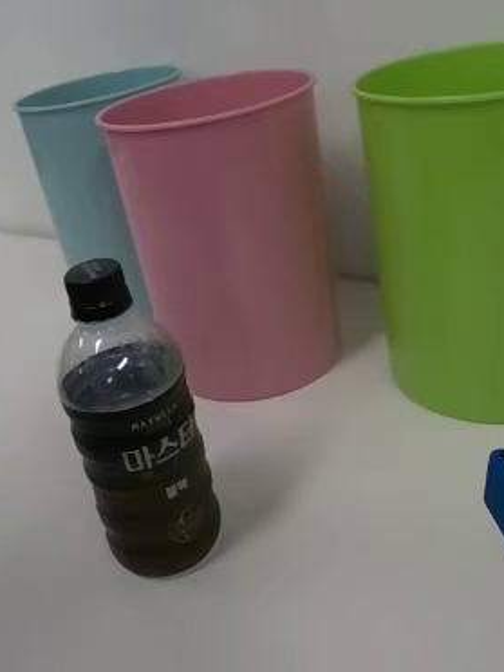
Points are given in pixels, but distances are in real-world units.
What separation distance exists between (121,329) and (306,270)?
20.2 centimetres

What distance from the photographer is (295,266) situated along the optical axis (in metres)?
0.52

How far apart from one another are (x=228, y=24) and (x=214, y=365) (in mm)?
328

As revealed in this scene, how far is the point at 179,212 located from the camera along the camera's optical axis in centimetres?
47.8

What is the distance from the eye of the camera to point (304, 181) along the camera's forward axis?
1.626ft

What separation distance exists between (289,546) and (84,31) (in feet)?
1.93

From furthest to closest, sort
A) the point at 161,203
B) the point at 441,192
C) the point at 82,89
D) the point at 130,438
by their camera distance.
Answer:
the point at 82,89, the point at 161,203, the point at 441,192, the point at 130,438

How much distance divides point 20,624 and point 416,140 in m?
0.35

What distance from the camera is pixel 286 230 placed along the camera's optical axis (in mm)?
499

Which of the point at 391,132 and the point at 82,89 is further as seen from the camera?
the point at 82,89

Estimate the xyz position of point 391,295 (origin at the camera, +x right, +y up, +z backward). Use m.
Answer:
(0.096, 0.029, -0.496)

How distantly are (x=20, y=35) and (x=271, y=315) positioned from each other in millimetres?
521

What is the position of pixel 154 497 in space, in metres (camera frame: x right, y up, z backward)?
(-0.052, -0.086, -0.386)

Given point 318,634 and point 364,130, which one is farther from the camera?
point 364,130

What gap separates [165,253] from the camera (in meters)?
0.50

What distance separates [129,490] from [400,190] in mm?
237

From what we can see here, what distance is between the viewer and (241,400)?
1.819 feet

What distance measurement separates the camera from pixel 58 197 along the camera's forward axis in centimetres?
64.3

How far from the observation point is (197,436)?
403mm

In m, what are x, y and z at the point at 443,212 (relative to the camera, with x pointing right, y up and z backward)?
(0.113, 0.073, -0.420)

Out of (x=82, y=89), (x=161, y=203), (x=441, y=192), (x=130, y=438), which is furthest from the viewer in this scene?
(x=82, y=89)

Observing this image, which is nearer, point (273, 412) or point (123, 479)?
point (123, 479)

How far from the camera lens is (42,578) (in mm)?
429
